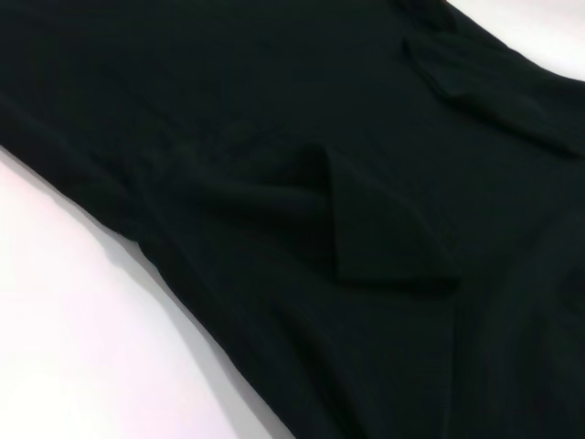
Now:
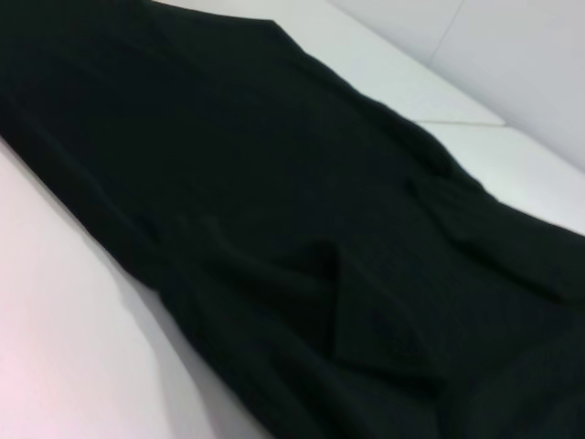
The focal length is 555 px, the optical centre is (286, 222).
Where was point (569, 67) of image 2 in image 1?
out of view
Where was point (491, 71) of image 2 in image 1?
out of view
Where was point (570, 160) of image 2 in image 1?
out of view
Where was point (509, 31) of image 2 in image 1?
out of view
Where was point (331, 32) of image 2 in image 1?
out of view
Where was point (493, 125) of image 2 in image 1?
out of view
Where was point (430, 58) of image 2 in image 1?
out of view
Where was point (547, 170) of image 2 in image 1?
out of view
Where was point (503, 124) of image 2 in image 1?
out of view
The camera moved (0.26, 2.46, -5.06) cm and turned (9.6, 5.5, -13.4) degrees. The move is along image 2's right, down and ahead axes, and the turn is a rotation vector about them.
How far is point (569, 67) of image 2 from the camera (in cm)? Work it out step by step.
Match in image 1: out of view, so can't triangulate
Depth by eye ≈ 91.4 cm
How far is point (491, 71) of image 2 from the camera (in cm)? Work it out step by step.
Match in image 1: out of view, so can't triangulate
Depth by eye ≈ 100.2 cm
